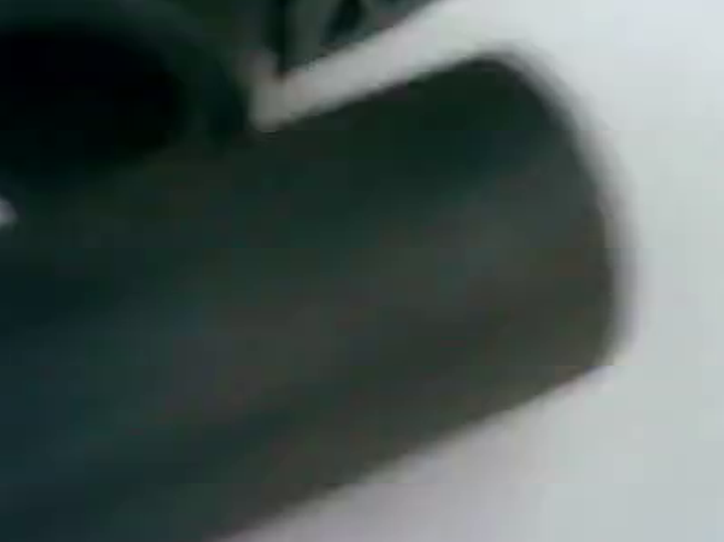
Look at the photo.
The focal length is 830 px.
### distance camera pixel (x=482, y=443)
Approximately 72 mm.

### Give me the range from the camera to pixel (x=656, y=79).
Pixel (x=656, y=79) sits about 83 mm away.

### Let me know the depth of pixel (x=576, y=11).
The camera is 85 mm from pixel (x=576, y=11).

### What is the depth value of pixel (x=555, y=410)?
73 mm from the camera.

### How far from the camera would you say pixel (x=678, y=377) is?
Estimated at 74 mm.

### Please determine how far apart pixel (x=555, y=410) and pixel (x=307, y=526) are.
Just about 24 mm.

### So how far away from us is pixel (x=307, y=526) in this picture?
I'd estimate 69 mm.

### Given 42 mm, is pixel (x=691, y=263) nearer the camera than that?
no

